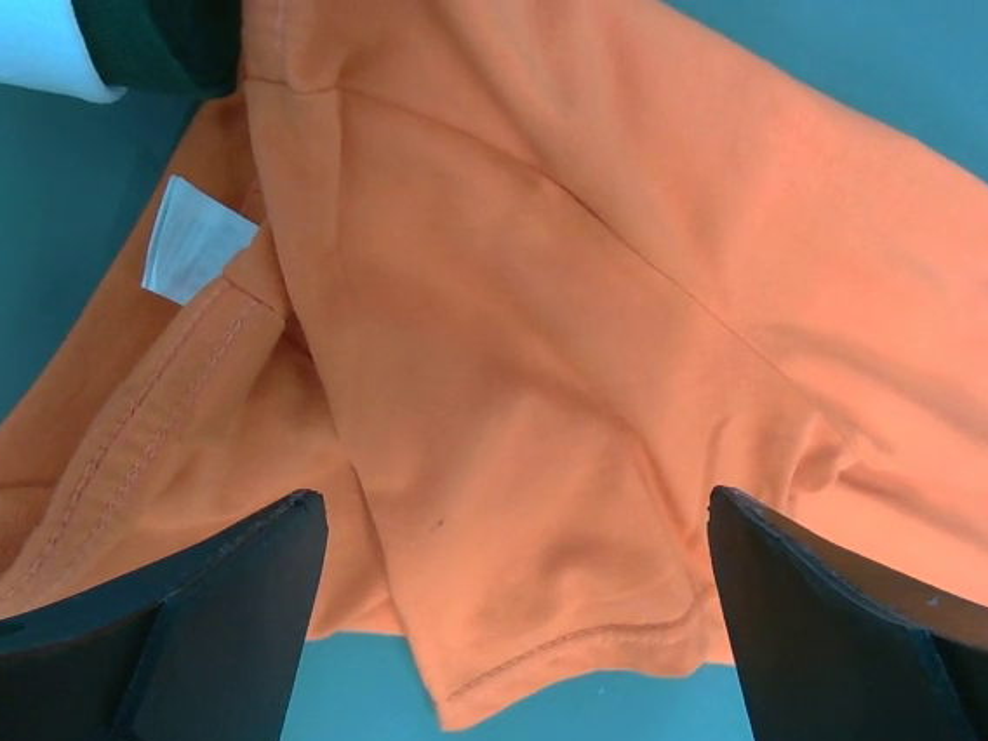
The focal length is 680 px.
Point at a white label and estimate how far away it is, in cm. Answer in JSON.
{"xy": [197, 235], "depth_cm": 15.3}
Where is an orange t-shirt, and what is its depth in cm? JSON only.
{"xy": [580, 270], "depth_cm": 18.4}
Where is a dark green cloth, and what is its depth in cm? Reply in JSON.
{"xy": [178, 47], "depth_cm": 13.4}
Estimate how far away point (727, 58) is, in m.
0.18
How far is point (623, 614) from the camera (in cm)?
22.4
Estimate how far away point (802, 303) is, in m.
0.22
